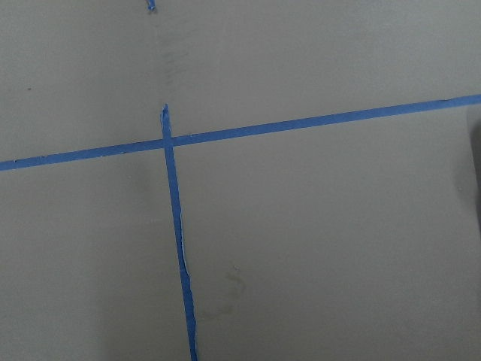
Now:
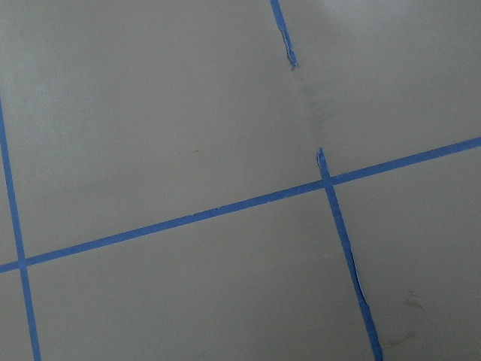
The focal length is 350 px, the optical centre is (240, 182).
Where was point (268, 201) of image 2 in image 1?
[101, 156]
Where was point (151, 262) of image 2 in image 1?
out of view
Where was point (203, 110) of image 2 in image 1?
[43, 43]
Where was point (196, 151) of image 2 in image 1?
[29, 89]
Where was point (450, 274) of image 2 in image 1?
[275, 251]
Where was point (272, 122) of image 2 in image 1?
[118, 69]
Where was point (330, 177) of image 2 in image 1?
[171, 137]
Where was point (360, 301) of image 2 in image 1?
[181, 270]
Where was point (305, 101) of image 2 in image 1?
[157, 50]
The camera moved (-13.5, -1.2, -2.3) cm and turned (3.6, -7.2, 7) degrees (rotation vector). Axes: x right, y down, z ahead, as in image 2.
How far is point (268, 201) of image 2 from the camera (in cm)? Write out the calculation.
Match in image 1: (101, 156)
Lens distortion: small
Without the rotation = (101, 156) rotated by (-3.6, 7.2, -7) degrees = (149, 192)
Shift in x = 149 - 268 = -119 px
Pixels from centre = 149 - 240 = -91 px
Depth = (focal length · move right - pixels from centre · move ahead) / shift = (350 · (-13.5) - (-91) · (-2.3)) / (-119) = (-4725 - 209.3) / (-119) = -4934.3 / (-119) = 41.5 cm
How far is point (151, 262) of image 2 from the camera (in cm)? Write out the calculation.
Match in image 1: out of view, so can't triangulate
Depth by eye ≈ 42.8 cm
